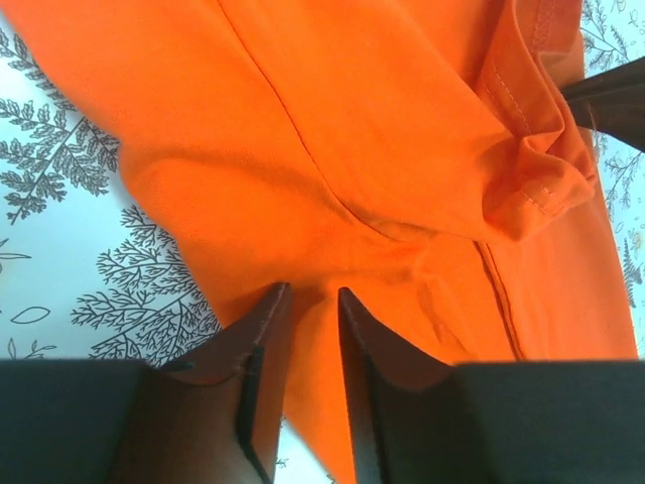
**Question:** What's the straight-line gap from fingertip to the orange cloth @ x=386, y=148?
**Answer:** Approximately 6.1 cm.

